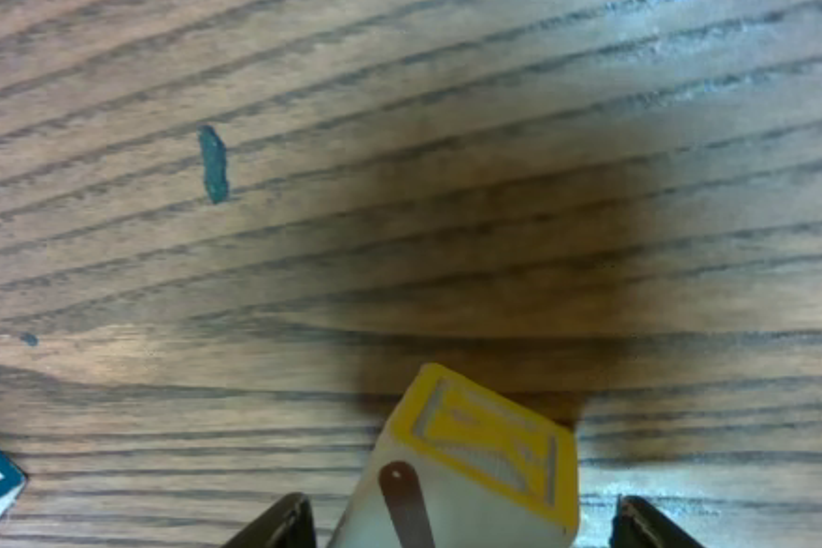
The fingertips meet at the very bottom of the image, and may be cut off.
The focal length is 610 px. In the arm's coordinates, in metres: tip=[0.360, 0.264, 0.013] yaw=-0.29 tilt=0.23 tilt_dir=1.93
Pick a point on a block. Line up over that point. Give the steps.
Block: at (454, 533)
Spot straight below the gripper: (458, 529)
Error right in the image ≈ 0.001 m
Error up in the image ≈ 0.008 m
Image right, in the arm's axes = (cos(yaw), sin(yaw)) = (cos(-0.29), sin(-0.29)) = (0.958, -0.286)
Image up, in the arm's axes = (-sin(yaw), cos(yaw)) = (0.286, 0.958)
Move = error right * image right + error up * image up = 0.001 * (0.958, -0.286) + 0.008 * (0.286, 0.958) = (0.003, 0.007) m
New position = tip + move = (0.360, 0.264) + (0.003, 0.007) = (0.363, 0.271) m
Distance to move = sqrt(0.003^2 + 0.007^2) = 0.008 m
Lined up to begin with (within 0.02 m)? 0.008 < 0.02, so yes
